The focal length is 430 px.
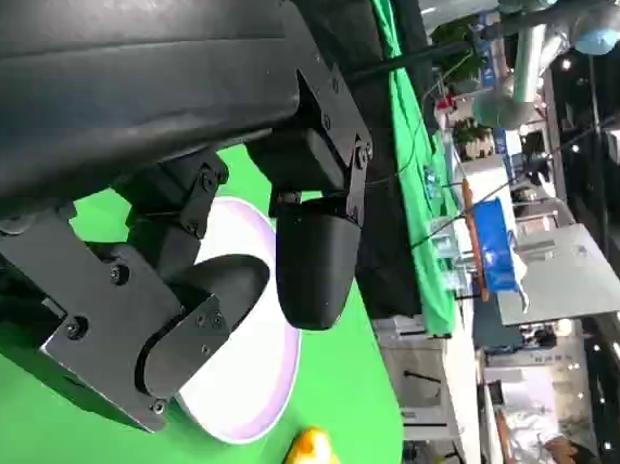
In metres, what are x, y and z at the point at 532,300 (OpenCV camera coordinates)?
(0.677, 0.211, 1.297)

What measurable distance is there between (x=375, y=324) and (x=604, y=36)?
1227 mm

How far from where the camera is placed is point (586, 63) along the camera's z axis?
470.4cm

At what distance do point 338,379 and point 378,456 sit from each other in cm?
17.4

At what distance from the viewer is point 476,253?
1057 millimetres

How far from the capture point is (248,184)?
1.458 feet

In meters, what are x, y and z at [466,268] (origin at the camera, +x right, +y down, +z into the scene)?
(0.398, 0.093, 1.092)

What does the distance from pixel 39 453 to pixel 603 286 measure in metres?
1.462

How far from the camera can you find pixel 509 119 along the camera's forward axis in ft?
4.736

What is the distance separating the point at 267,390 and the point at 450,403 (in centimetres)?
101.4

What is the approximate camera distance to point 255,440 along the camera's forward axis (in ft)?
1.210

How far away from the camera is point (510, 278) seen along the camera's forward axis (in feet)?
3.405

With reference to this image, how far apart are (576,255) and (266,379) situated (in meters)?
1.384

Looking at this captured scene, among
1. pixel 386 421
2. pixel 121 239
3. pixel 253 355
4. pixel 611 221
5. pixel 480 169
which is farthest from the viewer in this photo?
pixel 611 221

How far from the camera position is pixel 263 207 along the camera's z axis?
1.523 feet

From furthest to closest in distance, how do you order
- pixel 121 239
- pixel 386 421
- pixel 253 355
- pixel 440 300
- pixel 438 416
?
pixel 438 416, pixel 440 300, pixel 386 421, pixel 253 355, pixel 121 239

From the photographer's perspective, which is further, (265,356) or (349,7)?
(349,7)

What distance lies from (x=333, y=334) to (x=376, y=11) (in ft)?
2.044

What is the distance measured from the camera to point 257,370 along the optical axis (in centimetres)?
38.5

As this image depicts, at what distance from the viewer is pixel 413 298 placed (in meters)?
1.068

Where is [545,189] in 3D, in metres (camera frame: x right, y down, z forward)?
(2.718, -0.497, 4.922)

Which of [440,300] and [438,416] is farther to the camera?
[438,416]

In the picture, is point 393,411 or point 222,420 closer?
point 222,420
